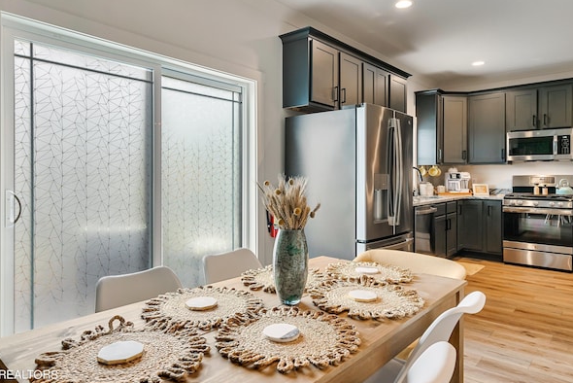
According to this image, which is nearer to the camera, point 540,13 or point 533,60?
point 540,13

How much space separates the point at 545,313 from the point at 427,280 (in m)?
2.26

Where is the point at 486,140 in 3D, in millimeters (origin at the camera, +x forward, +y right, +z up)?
(5549, 2933, 751)

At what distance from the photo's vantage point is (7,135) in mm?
1871

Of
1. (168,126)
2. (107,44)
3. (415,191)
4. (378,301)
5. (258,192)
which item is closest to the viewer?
(378,301)

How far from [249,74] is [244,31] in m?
0.34

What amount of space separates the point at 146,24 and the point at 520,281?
14.9 ft

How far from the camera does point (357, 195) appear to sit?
297cm

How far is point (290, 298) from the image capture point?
135 cm

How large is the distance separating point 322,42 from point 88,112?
194 centimetres

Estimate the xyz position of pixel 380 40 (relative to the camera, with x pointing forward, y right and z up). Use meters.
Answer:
(4.09, 1.02, 1.65)

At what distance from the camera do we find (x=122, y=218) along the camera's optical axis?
7.85 ft

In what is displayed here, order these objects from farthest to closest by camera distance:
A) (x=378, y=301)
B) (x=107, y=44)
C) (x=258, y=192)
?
(x=258, y=192), (x=107, y=44), (x=378, y=301)

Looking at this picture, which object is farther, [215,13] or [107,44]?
[215,13]

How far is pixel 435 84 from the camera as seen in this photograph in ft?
19.6

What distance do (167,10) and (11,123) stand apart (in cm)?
119

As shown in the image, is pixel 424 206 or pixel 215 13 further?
pixel 424 206

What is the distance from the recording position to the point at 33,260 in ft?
6.59

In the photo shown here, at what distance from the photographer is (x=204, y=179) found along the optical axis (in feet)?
9.46

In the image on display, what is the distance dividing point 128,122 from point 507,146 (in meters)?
5.09

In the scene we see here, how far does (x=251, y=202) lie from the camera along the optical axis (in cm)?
317

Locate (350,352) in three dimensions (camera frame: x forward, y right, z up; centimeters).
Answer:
(100, 17, -42)

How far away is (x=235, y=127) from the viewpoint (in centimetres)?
311
